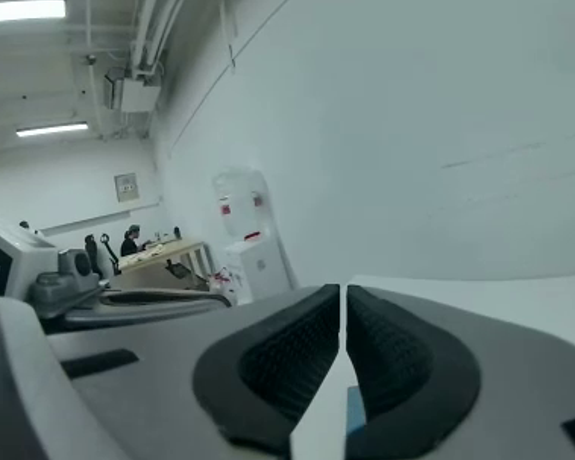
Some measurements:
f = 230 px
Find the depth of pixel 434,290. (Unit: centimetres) 54.7 cm.
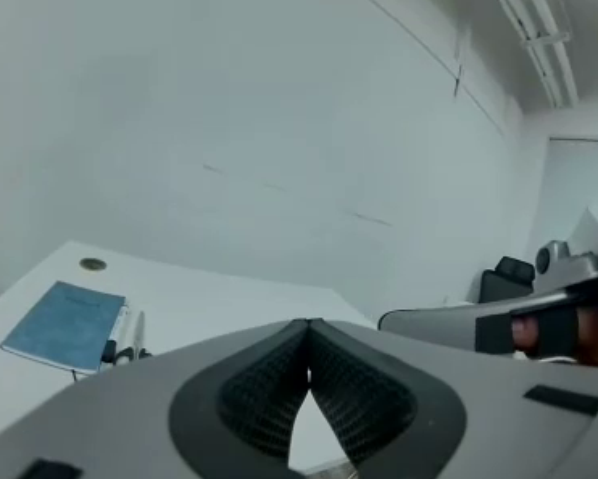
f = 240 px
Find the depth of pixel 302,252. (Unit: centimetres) 107.7 cm.
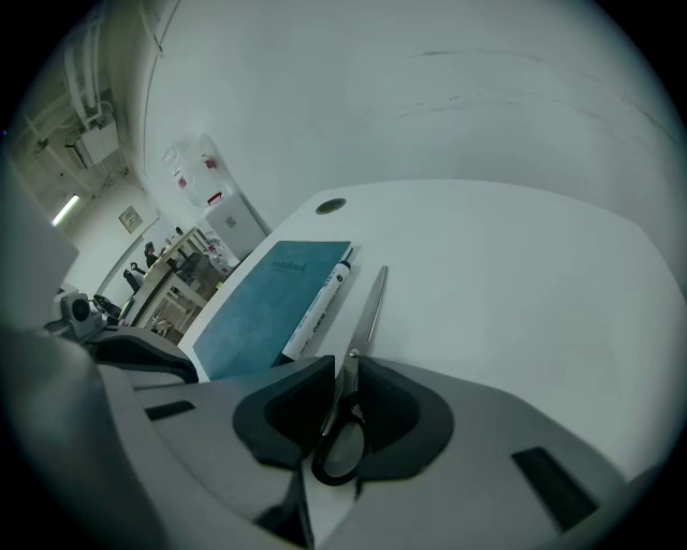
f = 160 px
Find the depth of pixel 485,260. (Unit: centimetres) 13.4 cm.
